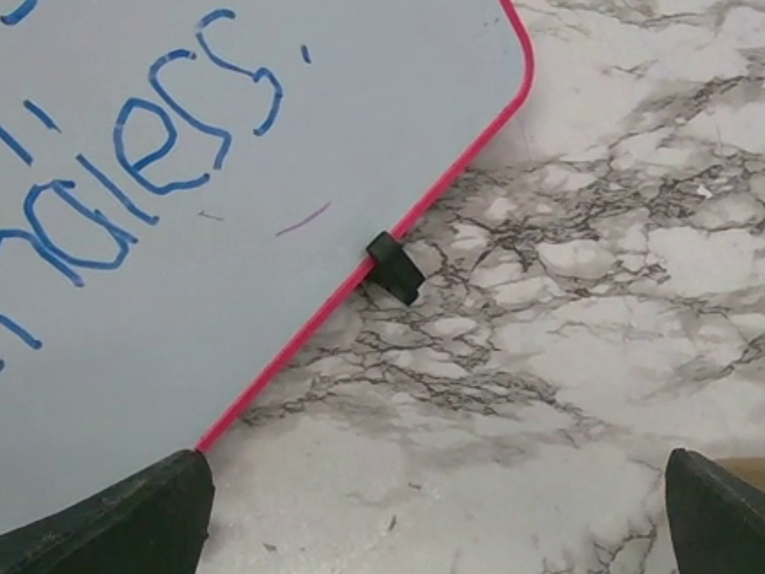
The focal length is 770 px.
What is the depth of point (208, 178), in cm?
30.6
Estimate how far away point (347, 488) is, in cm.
35.3
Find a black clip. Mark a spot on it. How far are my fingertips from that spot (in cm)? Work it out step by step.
Where the fingertips would meet: at (435, 467), depth ≈ 14.9 cm
Black clip: at (395, 273), depth ≈ 35.8 cm
Forward = object depth - fingertip depth = 35.8 - 14.9 = 20.9 cm
Right of the fingertips ≈ -2.9 cm
Down from the fingertips ≈ -6.4 cm
Total distance = sqrt(forward^2 + right^2 + down^2) = sqrt(20.9^2 + (-2.9)^2 + (-6.4)^2) = 22.0 cm
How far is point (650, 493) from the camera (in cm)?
35.9
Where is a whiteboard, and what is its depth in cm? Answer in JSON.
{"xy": [77, 140], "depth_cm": 27.3}
